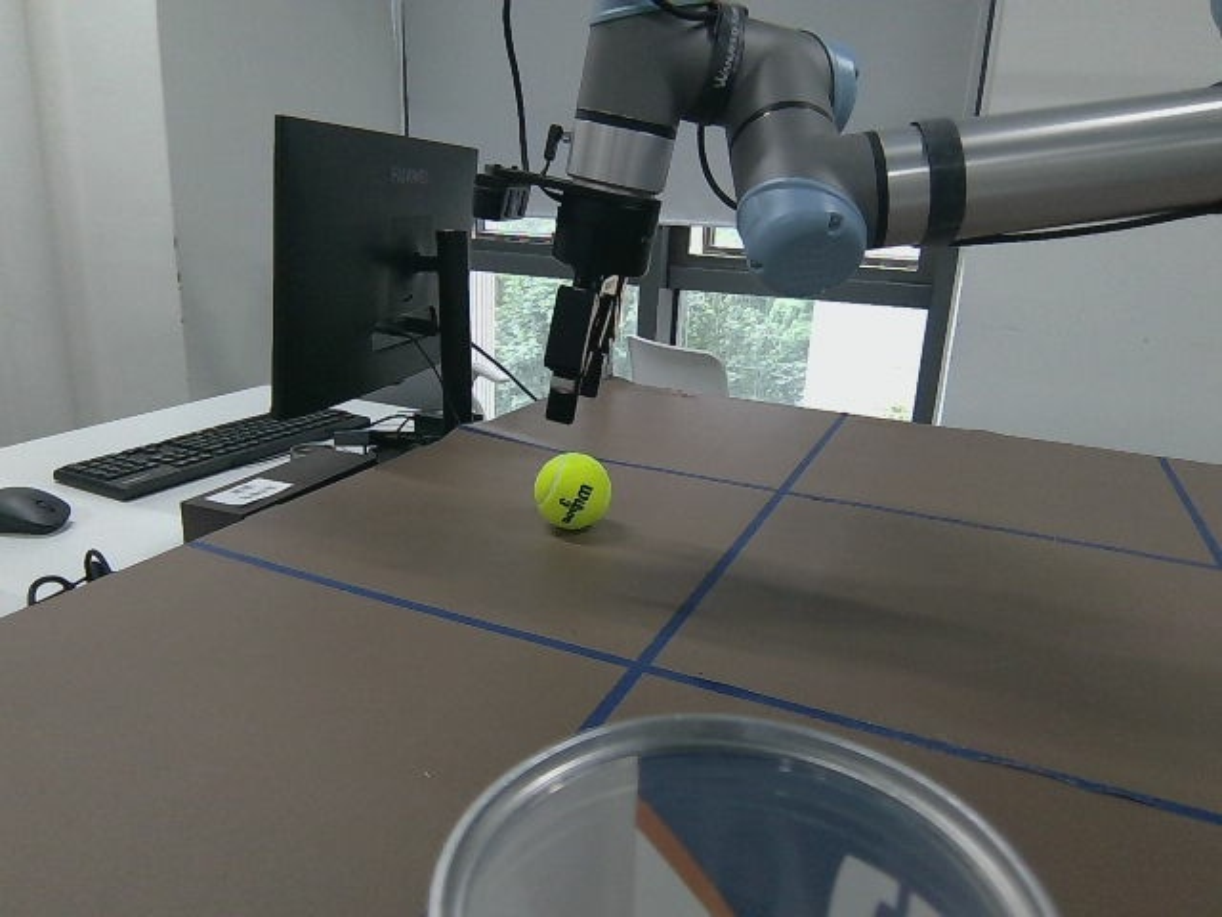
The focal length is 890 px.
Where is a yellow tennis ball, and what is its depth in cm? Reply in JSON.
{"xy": [569, 482], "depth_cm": 76.3}
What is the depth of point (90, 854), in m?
0.392
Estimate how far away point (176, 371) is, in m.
2.156
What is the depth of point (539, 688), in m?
0.541
